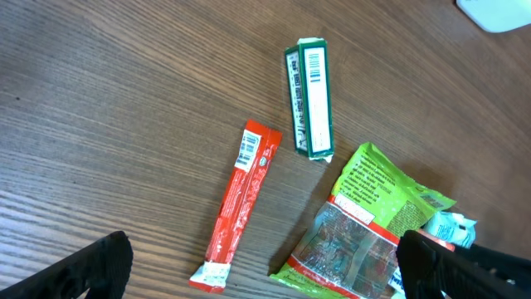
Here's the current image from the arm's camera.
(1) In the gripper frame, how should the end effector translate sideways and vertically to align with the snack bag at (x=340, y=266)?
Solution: You'd move 75 millimeters right and 151 millimeters down.
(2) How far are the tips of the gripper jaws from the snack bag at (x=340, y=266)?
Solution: It measures 207 millimeters.
